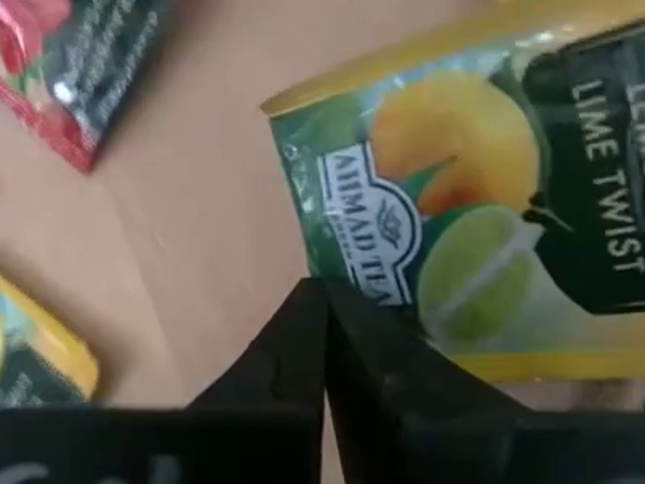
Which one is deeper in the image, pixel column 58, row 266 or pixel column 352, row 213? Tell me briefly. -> It's pixel column 58, row 266.
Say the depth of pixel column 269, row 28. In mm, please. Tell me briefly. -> It's roughly 119 mm from the lens.
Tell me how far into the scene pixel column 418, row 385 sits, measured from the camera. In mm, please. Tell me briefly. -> I'd estimate 68 mm.
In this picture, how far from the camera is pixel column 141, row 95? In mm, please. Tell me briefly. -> Roughly 126 mm.
